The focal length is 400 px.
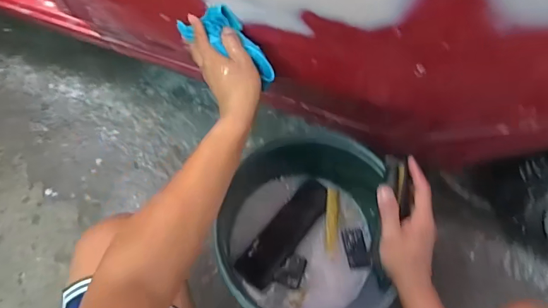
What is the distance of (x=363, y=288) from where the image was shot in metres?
0.725

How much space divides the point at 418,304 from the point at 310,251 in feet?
0.898

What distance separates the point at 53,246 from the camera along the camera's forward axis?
885 mm

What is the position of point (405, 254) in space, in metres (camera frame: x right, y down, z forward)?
(0.172, 0.132, 0.521)

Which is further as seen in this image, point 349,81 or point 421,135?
point 421,135

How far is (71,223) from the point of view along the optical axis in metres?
0.903

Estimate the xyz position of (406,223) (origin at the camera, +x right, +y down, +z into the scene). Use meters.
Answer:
(0.181, 0.094, 0.543)

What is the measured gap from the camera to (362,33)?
499 mm

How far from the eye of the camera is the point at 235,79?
51.9cm

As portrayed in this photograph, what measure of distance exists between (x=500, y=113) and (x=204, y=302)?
66.9 cm

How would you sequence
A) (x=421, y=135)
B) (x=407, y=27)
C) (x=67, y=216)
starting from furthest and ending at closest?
(x=67, y=216), (x=421, y=135), (x=407, y=27)

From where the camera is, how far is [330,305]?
2.345ft

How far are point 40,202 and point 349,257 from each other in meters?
0.714

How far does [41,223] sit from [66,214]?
0.202 ft

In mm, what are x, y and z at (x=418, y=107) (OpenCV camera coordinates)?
(219, -70, 602)

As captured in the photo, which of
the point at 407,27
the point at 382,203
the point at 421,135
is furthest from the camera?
the point at 421,135

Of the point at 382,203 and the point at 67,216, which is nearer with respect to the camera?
the point at 382,203

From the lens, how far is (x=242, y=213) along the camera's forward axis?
30.45 inches

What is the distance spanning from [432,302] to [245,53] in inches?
15.97

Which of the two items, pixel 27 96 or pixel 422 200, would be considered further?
pixel 27 96

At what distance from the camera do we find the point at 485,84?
501mm

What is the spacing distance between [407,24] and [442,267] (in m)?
0.761

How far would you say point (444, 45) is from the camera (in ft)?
1.525
